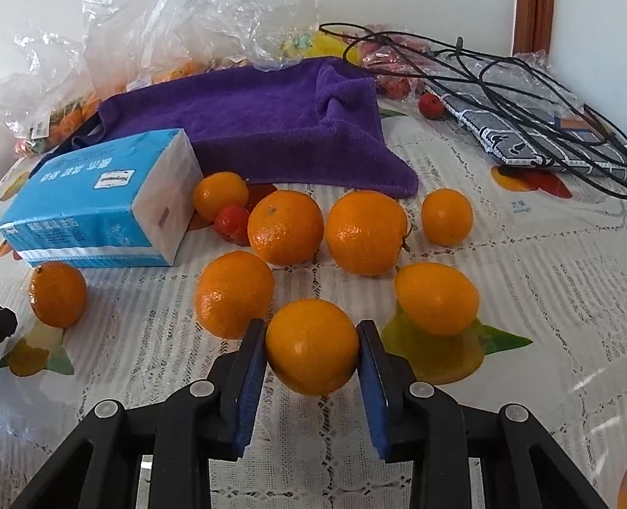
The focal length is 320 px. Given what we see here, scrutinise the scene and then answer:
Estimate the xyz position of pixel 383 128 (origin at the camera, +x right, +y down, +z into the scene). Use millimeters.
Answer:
(64, -115, 275)

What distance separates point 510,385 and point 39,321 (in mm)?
288

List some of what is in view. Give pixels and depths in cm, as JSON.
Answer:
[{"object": "small red fruit", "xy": [232, 221], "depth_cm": 18.5}, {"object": "patterned pouch", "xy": [540, 116], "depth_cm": 27.4}]

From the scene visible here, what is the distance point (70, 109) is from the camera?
371 mm

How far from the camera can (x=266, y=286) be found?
0.143 meters

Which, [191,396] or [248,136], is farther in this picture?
[248,136]

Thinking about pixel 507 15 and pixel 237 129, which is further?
pixel 507 15

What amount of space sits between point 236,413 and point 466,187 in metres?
0.212

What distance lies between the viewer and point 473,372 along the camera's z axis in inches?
4.97

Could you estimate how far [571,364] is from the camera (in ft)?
0.386

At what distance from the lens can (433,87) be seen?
294mm

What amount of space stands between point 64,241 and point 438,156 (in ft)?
0.939

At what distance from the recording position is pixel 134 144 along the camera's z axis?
18.2cm

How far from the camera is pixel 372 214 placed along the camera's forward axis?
0.495ft

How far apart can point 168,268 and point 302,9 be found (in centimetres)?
32.5

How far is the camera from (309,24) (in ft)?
1.067

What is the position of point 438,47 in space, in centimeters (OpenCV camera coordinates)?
(17.3, -28.3, 35.2)

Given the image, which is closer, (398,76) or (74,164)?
(74,164)
